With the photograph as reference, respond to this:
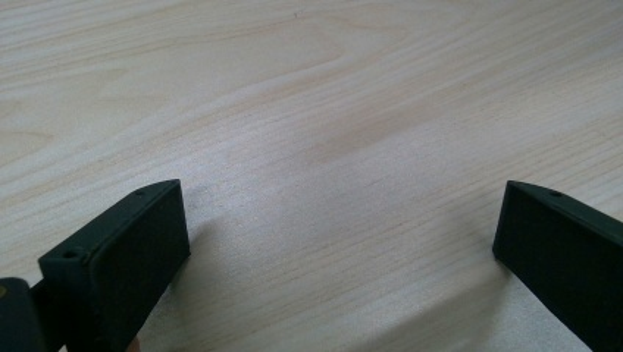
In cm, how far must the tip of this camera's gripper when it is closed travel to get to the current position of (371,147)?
2.2

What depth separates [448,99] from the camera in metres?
0.126

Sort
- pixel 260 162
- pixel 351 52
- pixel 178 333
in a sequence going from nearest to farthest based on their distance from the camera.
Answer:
pixel 178 333
pixel 260 162
pixel 351 52

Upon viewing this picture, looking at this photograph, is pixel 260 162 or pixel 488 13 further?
pixel 488 13

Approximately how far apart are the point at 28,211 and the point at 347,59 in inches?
5.12

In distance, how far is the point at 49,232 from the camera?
0.343 ft

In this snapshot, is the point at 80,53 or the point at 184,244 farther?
the point at 80,53

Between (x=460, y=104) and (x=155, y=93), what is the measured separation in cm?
12.2

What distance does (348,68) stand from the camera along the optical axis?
0.133 metres

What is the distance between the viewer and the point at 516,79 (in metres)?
0.130

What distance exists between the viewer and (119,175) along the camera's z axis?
4.44 inches

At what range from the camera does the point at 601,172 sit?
112 millimetres

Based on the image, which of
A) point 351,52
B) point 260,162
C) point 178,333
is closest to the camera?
point 178,333

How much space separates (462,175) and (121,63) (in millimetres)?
144

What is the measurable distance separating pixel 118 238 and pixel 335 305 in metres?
0.062

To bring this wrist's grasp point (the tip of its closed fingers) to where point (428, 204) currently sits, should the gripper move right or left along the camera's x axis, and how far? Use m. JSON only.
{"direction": "right", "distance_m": 0.030}

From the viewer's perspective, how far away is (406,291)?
96 mm

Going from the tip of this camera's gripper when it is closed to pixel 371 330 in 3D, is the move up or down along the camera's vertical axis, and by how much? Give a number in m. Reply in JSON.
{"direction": "down", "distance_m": 0.037}

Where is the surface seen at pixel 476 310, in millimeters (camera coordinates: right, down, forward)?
(49, 40, 94)

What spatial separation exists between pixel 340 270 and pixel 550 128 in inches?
3.82

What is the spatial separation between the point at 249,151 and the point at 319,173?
0.089 ft

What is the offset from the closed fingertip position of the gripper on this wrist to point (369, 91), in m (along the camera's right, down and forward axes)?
(0.013, -0.041, 0.014)

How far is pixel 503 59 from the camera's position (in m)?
0.134

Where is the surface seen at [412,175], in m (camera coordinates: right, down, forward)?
(0.035, 0.000, 0.112)

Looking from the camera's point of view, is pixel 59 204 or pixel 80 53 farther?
pixel 80 53

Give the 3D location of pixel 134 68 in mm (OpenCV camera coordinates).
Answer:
(-75, -46, 133)

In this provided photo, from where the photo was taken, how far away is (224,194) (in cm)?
11.0
